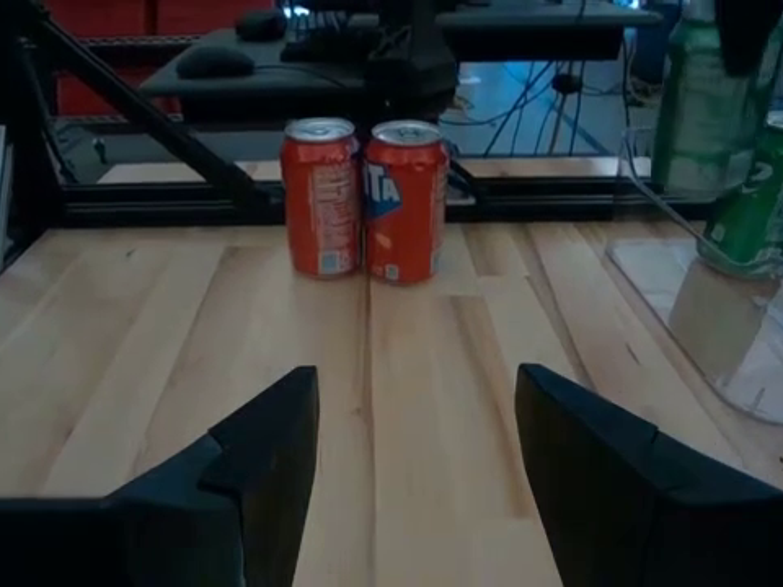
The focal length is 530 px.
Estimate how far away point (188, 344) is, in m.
0.389
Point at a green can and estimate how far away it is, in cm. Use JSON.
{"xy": [762, 214], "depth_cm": 42.0}
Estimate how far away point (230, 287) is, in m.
0.453
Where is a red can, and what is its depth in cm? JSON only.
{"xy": [406, 157], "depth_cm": 38.6}
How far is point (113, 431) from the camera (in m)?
0.322
